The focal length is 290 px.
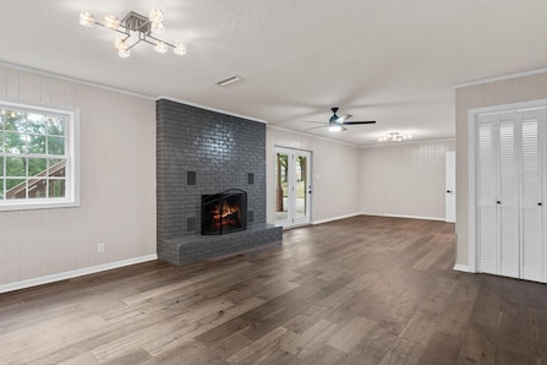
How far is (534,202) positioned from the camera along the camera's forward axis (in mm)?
3888

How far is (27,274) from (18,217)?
0.70m

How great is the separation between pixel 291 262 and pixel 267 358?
8.05 ft

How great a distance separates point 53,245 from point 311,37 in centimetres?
392

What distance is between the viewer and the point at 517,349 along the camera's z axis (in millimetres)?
2374

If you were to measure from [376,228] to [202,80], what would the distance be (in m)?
5.92

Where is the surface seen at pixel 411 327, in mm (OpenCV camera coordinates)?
(1176, 1247, 2652)

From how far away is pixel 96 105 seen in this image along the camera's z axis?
13.0 feet

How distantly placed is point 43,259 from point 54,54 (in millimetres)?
2445

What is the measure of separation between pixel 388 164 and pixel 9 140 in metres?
9.89

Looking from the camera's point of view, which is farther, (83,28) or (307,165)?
(307,165)

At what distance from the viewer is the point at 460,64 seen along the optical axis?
11.4 ft

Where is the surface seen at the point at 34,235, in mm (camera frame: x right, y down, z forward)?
(-2946, 653, 3418)

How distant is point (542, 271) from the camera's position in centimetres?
387

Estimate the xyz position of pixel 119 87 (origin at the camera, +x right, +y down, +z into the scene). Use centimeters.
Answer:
(-227, -139, 411)

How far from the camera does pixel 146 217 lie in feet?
15.1

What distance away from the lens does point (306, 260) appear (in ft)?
15.5

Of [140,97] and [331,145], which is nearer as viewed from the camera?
[140,97]

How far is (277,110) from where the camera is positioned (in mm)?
5617

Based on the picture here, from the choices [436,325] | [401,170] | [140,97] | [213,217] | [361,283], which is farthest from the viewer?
[401,170]

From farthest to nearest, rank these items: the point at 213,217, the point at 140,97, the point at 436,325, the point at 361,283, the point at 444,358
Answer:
1. the point at 213,217
2. the point at 140,97
3. the point at 361,283
4. the point at 436,325
5. the point at 444,358

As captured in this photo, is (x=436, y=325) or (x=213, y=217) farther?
(x=213, y=217)

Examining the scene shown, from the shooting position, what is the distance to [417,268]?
438 cm
